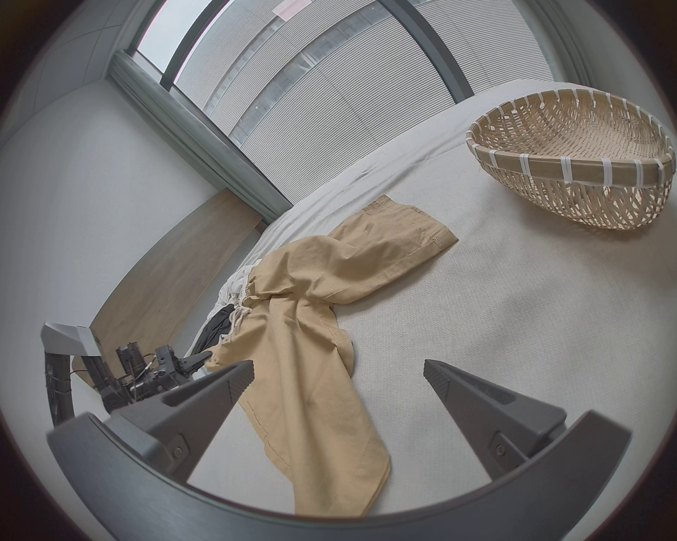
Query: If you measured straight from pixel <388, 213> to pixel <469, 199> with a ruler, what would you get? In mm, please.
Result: around 139 mm
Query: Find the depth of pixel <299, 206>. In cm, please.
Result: around 107.3 cm
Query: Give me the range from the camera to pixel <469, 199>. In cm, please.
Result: around 19.8 cm
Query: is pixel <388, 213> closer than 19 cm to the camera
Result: no
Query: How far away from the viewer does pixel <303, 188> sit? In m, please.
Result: around 1.269 m
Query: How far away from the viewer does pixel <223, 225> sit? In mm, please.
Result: around 1114 mm
